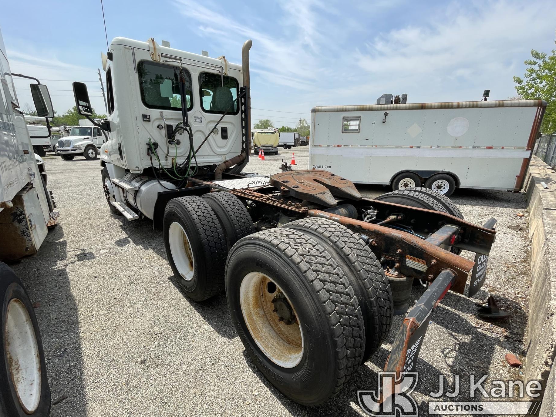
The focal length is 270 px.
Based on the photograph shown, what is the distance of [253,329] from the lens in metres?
2.14

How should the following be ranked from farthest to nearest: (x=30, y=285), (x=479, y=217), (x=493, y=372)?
(x=479, y=217) → (x=30, y=285) → (x=493, y=372)

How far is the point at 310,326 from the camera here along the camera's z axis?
1581 millimetres

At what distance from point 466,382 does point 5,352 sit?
2994 millimetres

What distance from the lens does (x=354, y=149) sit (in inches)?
356

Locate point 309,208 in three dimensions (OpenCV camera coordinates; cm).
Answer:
(34, 0, 287)

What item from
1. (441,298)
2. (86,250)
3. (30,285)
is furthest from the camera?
(86,250)

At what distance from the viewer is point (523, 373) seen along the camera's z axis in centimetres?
211

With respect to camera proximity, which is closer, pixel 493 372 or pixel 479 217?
pixel 493 372

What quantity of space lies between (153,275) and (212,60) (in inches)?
148

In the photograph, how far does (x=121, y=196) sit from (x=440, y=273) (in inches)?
236

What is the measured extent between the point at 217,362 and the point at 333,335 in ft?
4.12

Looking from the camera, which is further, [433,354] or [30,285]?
[30,285]

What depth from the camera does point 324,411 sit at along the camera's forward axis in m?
1.84

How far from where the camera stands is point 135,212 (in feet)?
17.6

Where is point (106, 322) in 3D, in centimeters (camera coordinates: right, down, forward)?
(-178, 118, 277)

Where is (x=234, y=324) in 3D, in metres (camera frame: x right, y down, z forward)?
(-0.36, 0.96, 2.23)

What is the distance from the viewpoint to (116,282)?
11.6ft

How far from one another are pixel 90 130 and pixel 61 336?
25.1 meters

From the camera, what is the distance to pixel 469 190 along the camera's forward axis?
31.9 ft

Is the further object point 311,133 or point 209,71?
point 311,133

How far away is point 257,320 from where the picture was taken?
217cm

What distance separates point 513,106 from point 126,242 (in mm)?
10004
